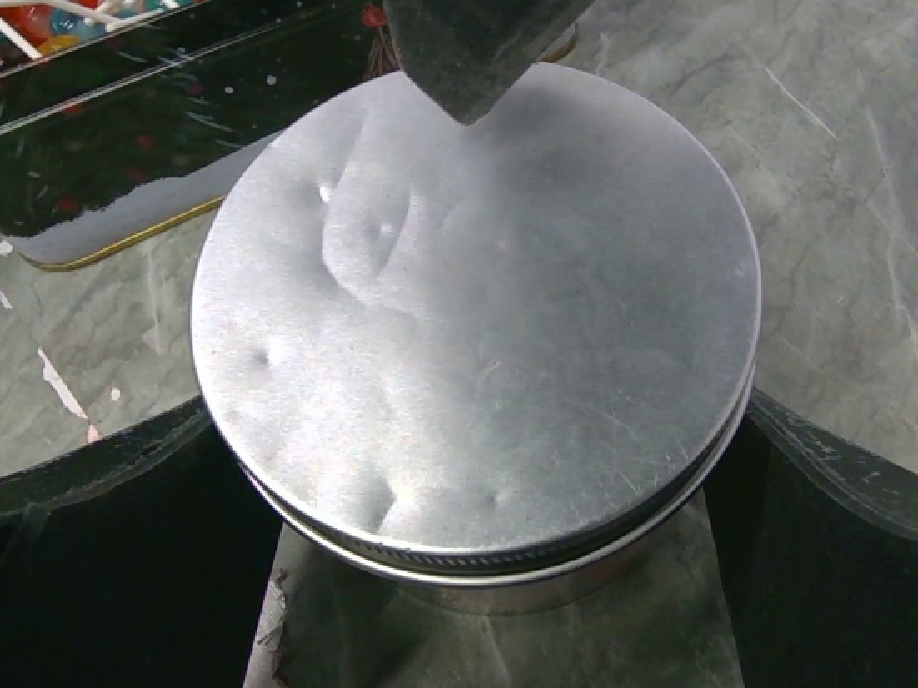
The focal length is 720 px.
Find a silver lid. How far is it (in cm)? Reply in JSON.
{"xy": [477, 305], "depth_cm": 9.9}
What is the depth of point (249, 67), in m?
0.168
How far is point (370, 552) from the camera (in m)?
0.086
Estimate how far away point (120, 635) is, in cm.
8.1
